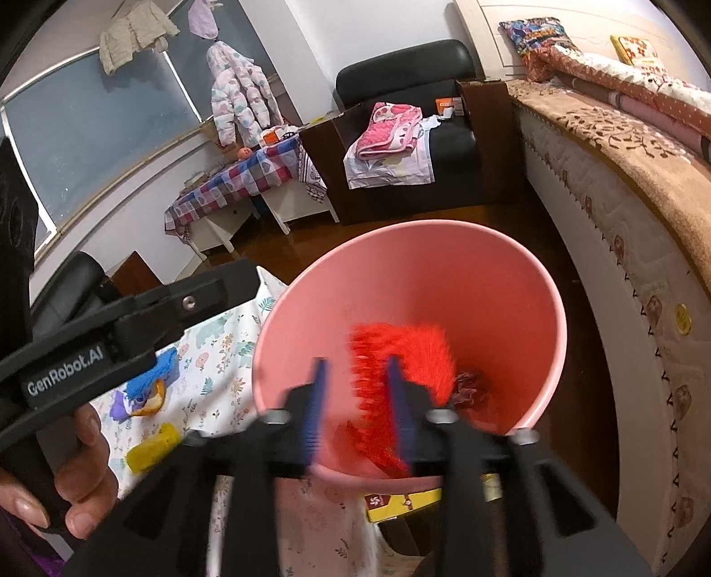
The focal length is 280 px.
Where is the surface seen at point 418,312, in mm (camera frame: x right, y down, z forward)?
(73, 28, 314)

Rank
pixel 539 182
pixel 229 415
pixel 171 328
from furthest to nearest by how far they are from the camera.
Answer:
pixel 539 182, pixel 229 415, pixel 171 328

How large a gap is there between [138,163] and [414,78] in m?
1.917

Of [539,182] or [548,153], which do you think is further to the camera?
[539,182]

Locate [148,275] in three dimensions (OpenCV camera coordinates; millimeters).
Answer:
(-903, -63, 964)

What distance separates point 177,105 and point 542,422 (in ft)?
9.777

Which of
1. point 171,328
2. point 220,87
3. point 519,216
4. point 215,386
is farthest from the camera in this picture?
point 220,87

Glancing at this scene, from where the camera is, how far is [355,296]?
29.2 cm

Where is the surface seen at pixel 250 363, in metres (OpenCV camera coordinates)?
(-0.102, 0.072, 0.249)

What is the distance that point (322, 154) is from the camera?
1.154 metres

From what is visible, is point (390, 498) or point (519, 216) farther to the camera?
point (519, 216)

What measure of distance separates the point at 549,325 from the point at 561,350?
1.13 inches

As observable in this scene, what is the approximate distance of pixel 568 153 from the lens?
0.485 metres

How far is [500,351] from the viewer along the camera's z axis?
9.90 inches

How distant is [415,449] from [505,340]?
0.686ft

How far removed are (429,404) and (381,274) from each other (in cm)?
20.6

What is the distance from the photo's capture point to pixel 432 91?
115.6 cm

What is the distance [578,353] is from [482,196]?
79.0 cm

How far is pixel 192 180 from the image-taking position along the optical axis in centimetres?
176.9

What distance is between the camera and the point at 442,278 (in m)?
0.271

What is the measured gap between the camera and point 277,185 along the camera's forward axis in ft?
4.421

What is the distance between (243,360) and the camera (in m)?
0.252

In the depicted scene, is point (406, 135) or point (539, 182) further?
point (406, 135)
